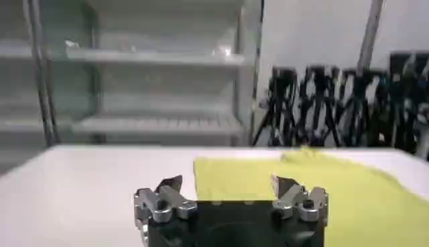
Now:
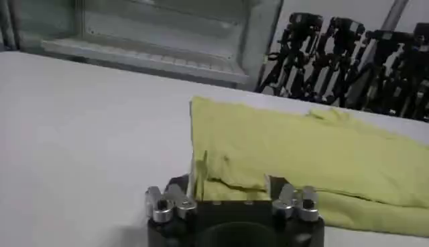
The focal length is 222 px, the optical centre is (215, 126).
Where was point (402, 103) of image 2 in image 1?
[391, 126]
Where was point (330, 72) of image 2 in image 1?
[317, 109]
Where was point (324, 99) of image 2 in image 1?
[317, 133]
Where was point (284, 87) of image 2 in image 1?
[278, 129]
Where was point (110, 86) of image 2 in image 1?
[129, 163]
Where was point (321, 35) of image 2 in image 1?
[300, 83]
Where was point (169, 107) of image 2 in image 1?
[173, 175]
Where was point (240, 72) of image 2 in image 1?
[235, 123]
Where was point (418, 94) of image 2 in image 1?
[405, 115]
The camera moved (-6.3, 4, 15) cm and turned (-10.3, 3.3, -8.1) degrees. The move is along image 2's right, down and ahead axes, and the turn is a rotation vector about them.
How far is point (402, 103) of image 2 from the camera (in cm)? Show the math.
In image 1: (391, 126)
Lens distortion: small
Corrected for the turn = (391, 126) rotated by (10.3, -3.3, 8.1) degrees = (373, 110)
Parallax in x = 373 - 402 = -29 px
Pixels from centre = 373 - 215 = 158 px
Depth = (focal length * move right - pixels from centre * move ahead) / parallax = (222 * (-6.3) - 158 * 15) / (-29) = (-1398.6 - 2370) / (-29) = -3768.6 / (-29) = 130.0 cm
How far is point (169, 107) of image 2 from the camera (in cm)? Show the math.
In image 1: (173, 175)
Lens distortion: small
Corrected for the turn = (173, 175) rotated by (10.3, -3.3, 8.1) degrees = (157, 128)
Parallax in y = 128 - 107 = 21 px
Pixels from centre = 128 - 126 = 2 px
Depth = (focal length * move down - pixels from centre * move ahead) / parallax = (222 * 4 - 2 * 15) / 21 = (888 - 30) / 21 = 858 / 21 = 40.9 cm
